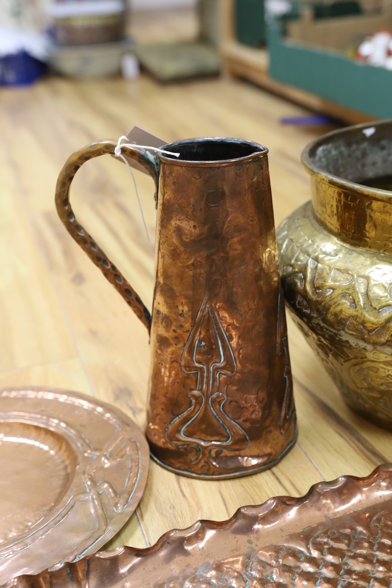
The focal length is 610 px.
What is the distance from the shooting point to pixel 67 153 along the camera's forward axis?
1.69m

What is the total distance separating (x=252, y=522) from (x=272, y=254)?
225mm

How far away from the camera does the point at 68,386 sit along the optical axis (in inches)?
29.6

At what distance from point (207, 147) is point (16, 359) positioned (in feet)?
1.40

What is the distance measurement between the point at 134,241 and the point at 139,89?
141 cm

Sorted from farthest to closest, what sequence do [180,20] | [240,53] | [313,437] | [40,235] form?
[180,20]
[240,53]
[40,235]
[313,437]

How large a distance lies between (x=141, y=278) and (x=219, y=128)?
91 centimetres

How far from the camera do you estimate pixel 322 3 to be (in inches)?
63.8

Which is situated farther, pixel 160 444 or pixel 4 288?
pixel 4 288

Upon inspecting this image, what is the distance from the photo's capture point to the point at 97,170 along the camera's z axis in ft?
5.12

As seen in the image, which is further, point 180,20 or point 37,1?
point 180,20

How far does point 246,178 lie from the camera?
1.61 ft

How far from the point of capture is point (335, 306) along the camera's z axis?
0.53 m

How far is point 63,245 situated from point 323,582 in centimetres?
86

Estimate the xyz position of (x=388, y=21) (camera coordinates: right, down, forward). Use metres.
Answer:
(0.48, -0.67, 1.51)

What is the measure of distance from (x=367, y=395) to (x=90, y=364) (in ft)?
1.22

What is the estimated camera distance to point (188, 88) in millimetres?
2334

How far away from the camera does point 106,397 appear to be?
2.40 feet

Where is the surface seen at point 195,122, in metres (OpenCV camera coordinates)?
(0.00, -0.53, 1.87)

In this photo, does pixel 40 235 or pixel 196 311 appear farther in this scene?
pixel 40 235

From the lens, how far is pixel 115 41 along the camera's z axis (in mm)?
2689

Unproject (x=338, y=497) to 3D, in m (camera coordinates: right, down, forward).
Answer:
(0.12, 0.17, 0.51)

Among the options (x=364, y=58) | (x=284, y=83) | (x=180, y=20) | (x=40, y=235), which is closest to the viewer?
(x=40, y=235)
